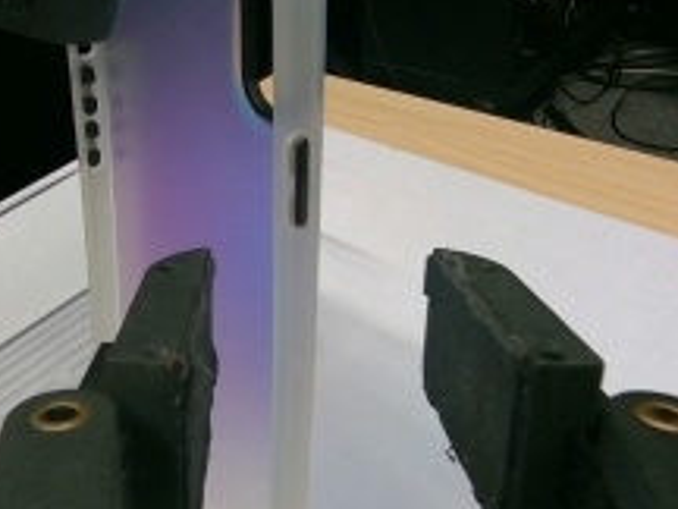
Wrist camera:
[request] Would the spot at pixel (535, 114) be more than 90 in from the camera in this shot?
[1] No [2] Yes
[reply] 1
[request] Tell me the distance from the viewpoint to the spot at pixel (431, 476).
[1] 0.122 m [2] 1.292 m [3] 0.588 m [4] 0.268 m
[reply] 4
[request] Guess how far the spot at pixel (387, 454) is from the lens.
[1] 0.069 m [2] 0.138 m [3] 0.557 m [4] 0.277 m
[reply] 4
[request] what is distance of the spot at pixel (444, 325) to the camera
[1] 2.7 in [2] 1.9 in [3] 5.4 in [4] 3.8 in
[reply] 4
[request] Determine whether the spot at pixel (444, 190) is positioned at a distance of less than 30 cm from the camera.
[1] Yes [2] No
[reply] 2
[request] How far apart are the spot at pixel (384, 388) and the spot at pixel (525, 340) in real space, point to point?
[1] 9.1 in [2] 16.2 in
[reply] 1
